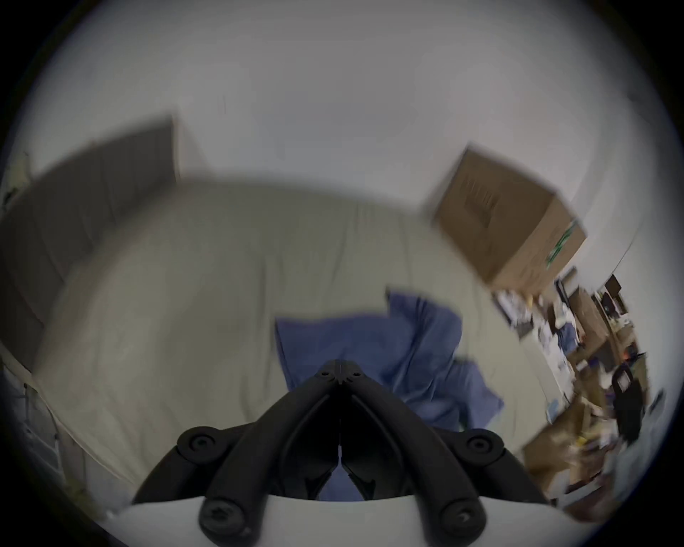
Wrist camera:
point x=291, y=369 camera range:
307 mm
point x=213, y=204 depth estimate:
585 mm
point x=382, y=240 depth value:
679 mm
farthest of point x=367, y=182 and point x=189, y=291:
point x=367, y=182
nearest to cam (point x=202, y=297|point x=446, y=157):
point x=202, y=297
